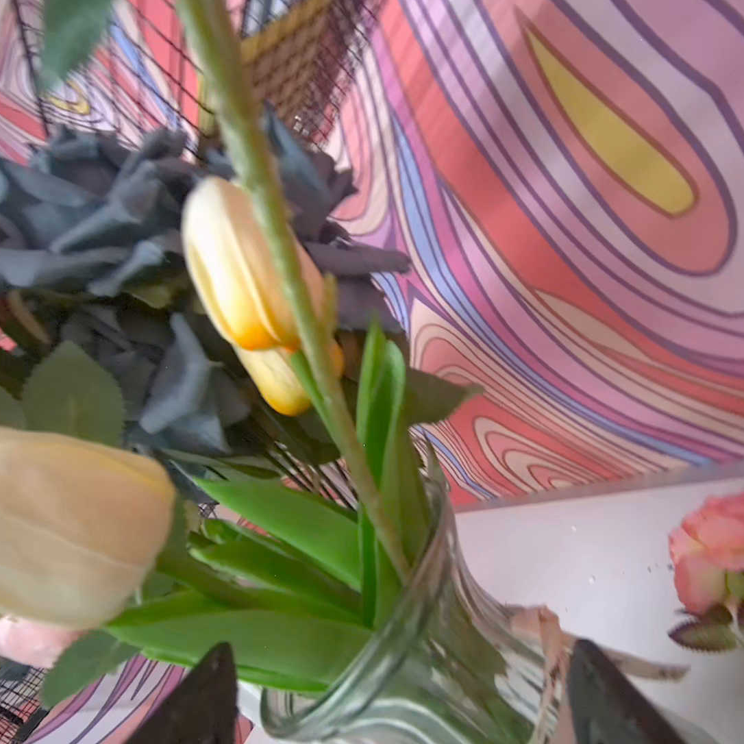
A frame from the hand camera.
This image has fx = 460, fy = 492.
**Question:** If a depth image from this camera shows near things brighter, would the green leaf @ <69, 394> appear darker than the tulip @ <33, 522>?
**Answer:** yes

**Question:** Which way, right or left, would I slide the gripper in a photo edit to move it toward the tulip @ <33, 522>?
**Answer:** left

**Question:** Suppose a toy car drives from the green leaf @ <69, 394> straight to the photo's right side. Does it have to cross the middle of the photo?
**Answer:** yes

**Question:** Suppose the green leaf @ <69, 394> and a cup placed at the exact middle of the image trade positions. Which way does the green leaf @ <69, 394> travel, left or right?
**Answer:** right

